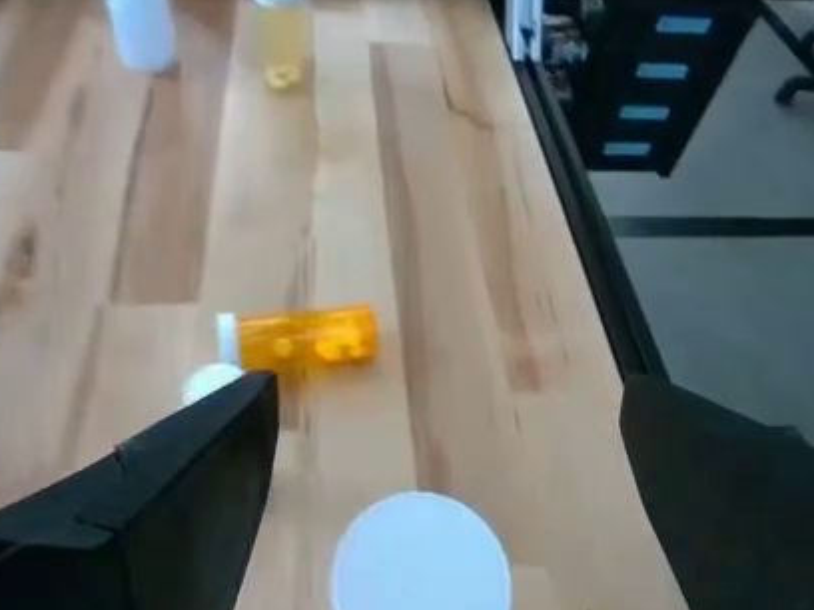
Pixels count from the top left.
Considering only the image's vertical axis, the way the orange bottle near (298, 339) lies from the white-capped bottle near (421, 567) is up.
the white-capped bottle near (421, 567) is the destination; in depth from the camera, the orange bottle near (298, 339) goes closer
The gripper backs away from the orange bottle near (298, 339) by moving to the right.
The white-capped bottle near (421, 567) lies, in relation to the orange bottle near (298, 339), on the right side of it in the image.
